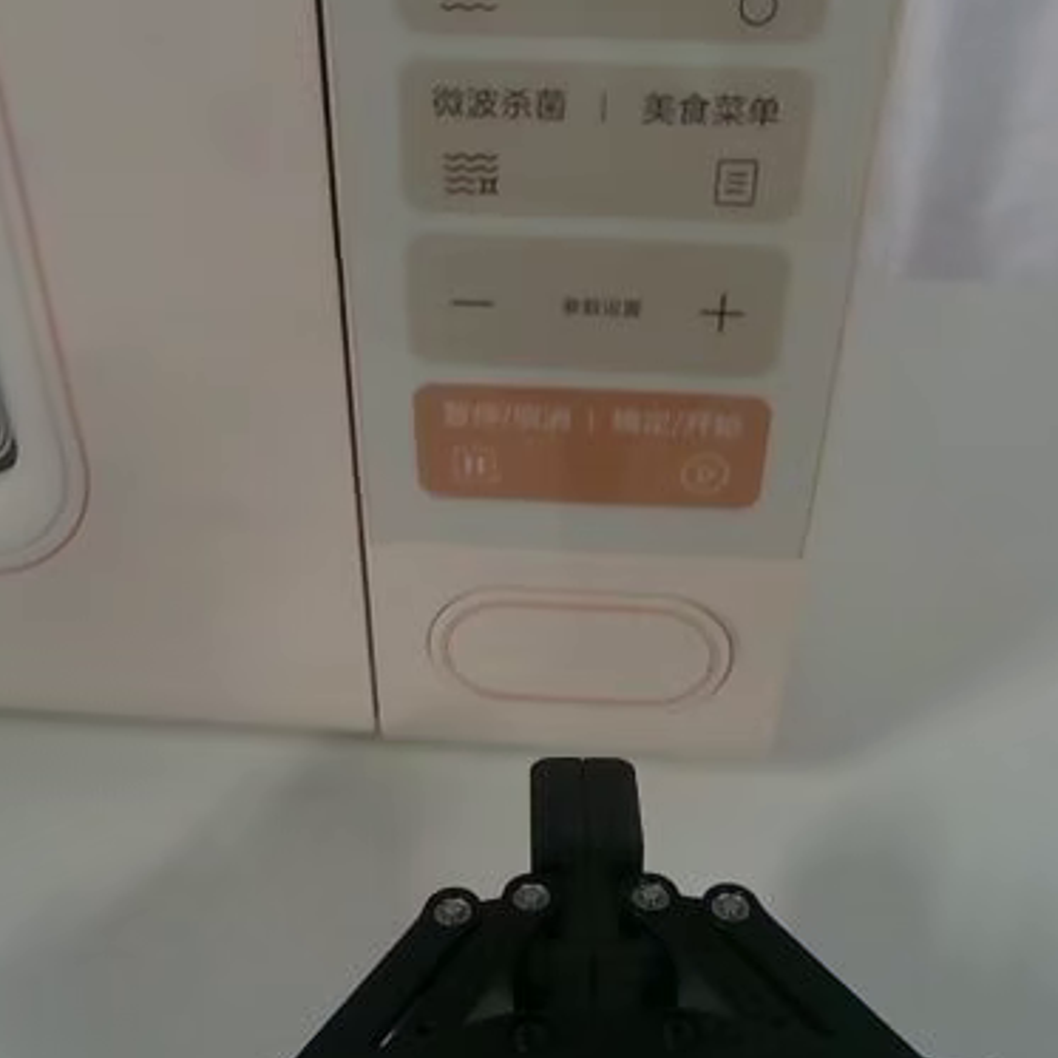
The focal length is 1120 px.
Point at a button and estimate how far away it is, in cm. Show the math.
Pixel: (517, 648)
Edge pixels: (429, 643), (732, 654)
Size in the image = √((732 - 429)² + (654 - 643)²) = 303 px
Actual size ≈ 5.8 cm
Depth = focal length · actual size / size in the image = 1120 · 5.8 / 303 = 21.4 cm
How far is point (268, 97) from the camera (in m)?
0.163
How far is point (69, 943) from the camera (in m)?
0.206
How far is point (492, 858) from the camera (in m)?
0.223
